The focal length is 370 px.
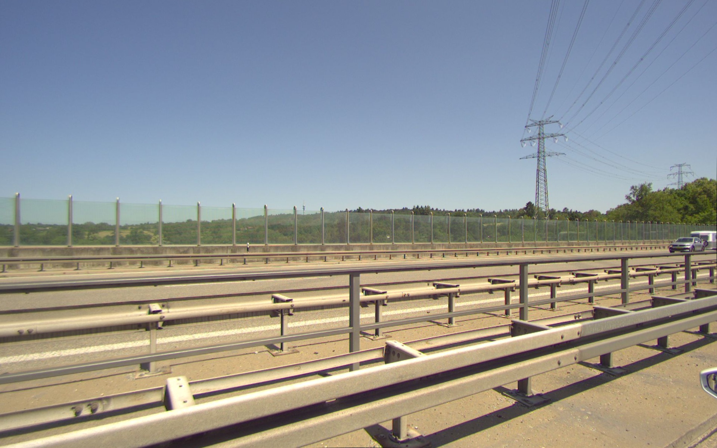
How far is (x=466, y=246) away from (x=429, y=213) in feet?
13.7

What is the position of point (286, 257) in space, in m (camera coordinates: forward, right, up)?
(24.24, -4.96, -1.95)

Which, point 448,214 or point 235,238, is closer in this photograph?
point 235,238

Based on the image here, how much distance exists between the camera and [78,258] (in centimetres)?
1770

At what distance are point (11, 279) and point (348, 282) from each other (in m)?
12.5

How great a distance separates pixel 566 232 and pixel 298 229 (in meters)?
31.8

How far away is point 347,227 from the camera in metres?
26.7

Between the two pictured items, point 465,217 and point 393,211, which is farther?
point 465,217

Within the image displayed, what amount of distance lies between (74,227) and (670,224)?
71879mm

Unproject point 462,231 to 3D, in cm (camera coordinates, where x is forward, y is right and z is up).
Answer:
(3334, 915, -41)

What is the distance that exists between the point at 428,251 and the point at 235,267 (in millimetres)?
16692

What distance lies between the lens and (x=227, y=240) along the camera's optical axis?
74.0 ft

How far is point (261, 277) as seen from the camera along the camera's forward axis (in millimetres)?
13838

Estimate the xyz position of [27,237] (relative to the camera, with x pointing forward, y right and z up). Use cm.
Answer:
(1779, -1616, -50)

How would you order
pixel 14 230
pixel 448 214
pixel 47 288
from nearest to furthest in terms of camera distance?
pixel 47 288
pixel 14 230
pixel 448 214

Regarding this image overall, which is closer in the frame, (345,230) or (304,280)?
(304,280)

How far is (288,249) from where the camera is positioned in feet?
79.9

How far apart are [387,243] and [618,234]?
36541 mm

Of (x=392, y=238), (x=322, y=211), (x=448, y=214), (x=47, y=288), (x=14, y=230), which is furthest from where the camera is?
(x=448, y=214)

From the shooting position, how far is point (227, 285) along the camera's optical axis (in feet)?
37.7

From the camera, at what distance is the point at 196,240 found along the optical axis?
21542 mm

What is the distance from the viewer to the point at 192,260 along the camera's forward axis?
70.1 feet

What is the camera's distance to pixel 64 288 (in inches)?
423
